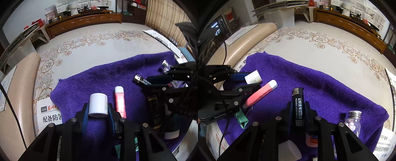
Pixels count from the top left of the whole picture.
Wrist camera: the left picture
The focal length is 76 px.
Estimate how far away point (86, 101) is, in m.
0.123
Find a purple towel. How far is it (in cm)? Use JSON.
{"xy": [96, 76], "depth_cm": 13.2}
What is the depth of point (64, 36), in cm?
124.0
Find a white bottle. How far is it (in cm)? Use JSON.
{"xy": [97, 105], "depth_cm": 10.4}
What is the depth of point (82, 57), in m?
0.201
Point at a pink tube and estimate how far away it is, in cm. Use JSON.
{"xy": [120, 101], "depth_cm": 12.0}
